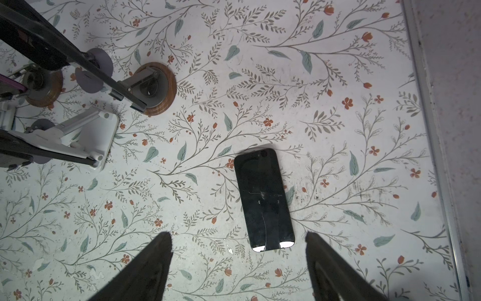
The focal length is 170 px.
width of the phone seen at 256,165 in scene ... 0.070 m
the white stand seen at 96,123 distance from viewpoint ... 0.317 m
